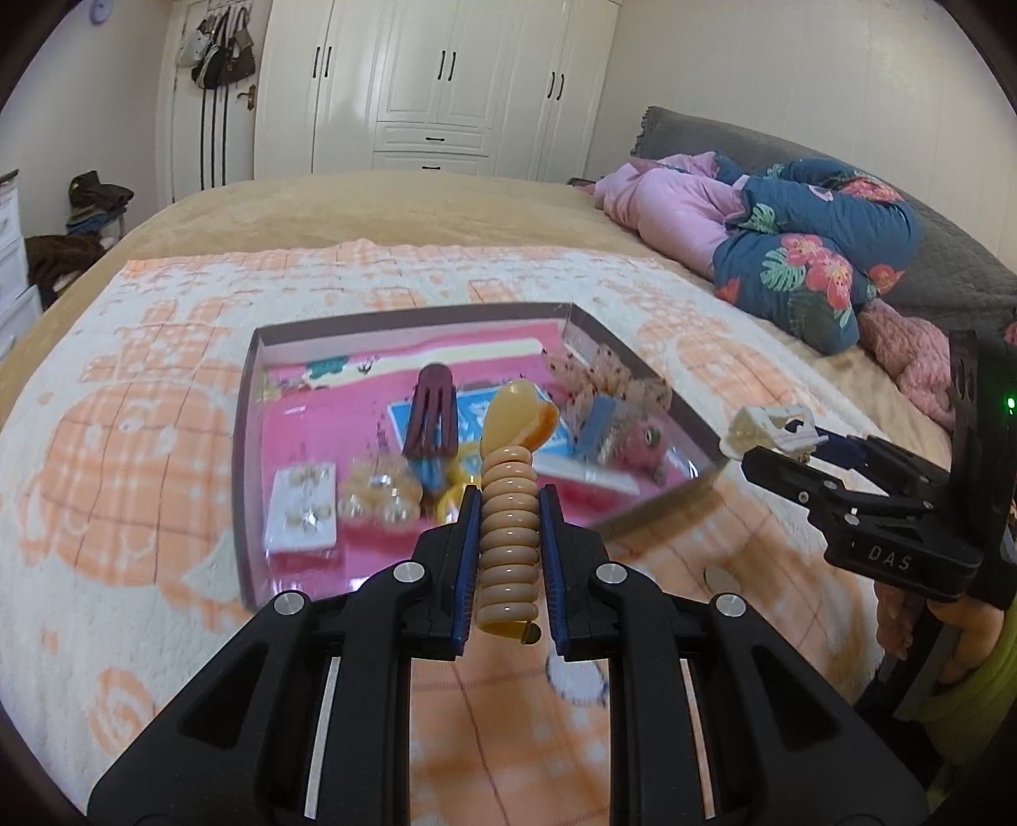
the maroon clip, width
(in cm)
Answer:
about 3.0cm
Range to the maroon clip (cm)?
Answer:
about 23.8cm
